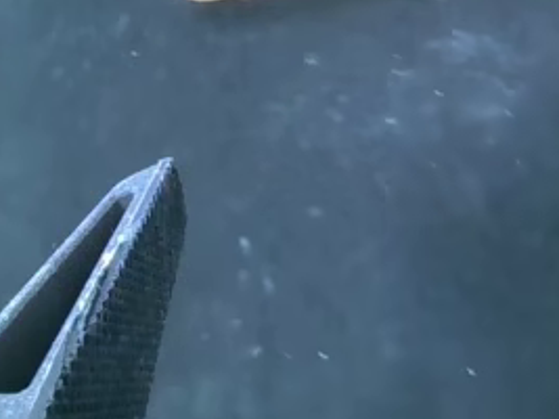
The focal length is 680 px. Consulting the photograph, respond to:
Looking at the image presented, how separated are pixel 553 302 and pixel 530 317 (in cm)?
1.4

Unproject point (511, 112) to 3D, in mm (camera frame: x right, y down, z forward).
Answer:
(129, -54, 361)

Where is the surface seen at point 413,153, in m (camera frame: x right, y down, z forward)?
(0.074, -0.030, 0.364)

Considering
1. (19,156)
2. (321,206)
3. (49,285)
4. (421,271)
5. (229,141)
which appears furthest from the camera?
(19,156)

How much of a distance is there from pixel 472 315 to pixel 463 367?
0.03 m

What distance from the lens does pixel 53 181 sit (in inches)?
15.95

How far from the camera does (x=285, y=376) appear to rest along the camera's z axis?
334 mm

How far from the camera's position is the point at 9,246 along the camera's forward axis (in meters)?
0.40

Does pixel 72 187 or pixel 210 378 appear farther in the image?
pixel 72 187

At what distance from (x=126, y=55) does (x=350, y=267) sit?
0.644 feet

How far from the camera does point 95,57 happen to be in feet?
1.42

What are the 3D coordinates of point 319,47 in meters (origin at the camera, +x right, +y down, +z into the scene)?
(0.025, -0.097, 0.403)

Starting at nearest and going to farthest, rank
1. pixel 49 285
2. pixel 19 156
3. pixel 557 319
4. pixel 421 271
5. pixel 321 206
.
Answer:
pixel 49 285, pixel 557 319, pixel 421 271, pixel 321 206, pixel 19 156

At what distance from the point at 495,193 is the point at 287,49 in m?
0.15

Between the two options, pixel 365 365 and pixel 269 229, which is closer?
pixel 365 365

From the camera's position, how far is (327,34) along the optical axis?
405mm

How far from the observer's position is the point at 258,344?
0.34 metres

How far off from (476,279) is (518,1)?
176mm

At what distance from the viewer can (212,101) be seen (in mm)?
404

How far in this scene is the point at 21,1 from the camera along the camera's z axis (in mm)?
462

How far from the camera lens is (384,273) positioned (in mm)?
342

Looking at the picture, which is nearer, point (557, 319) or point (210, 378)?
point (557, 319)

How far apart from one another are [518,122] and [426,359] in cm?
13.9
